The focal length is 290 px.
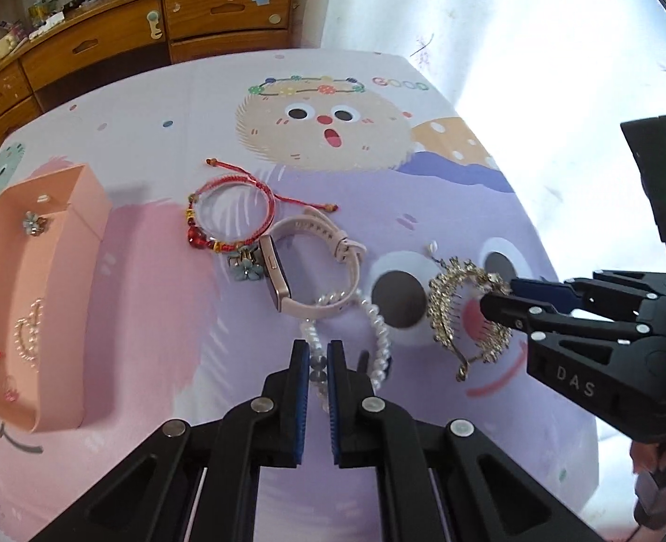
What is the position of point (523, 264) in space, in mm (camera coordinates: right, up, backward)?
(178, 6, -226)

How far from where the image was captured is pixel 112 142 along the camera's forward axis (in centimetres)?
20.2

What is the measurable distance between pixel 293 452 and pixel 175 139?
260 millimetres

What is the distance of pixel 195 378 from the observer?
14.6cm

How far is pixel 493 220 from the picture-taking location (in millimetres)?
238

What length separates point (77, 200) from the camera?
128 millimetres

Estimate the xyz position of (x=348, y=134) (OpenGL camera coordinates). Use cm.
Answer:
(1.6, 12.6, -24.7)

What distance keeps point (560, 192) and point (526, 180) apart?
4.4 cm

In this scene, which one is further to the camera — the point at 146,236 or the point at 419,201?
the point at 419,201

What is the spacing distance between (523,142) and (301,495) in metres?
0.35

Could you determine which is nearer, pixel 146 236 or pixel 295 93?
pixel 146 236

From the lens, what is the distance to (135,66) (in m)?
0.52

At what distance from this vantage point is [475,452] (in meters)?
0.05

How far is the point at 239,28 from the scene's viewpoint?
0.54m

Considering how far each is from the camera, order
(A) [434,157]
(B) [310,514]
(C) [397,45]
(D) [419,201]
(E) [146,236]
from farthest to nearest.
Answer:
(C) [397,45]
(A) [434,157]
(D) [419,201]
(E) [146,236]
(B) [310,514]

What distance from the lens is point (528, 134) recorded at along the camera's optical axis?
8.58 inches

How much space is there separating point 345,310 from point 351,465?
0.384ft

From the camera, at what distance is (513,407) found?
0.17 metres

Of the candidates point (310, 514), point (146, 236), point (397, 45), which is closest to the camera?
point (310, 514)

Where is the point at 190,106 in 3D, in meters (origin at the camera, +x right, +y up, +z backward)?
(-0.144, 0.168, -0.234)

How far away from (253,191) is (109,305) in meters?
0.13

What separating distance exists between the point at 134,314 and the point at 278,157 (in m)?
0.16

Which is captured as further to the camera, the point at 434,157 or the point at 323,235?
the point at 434,157
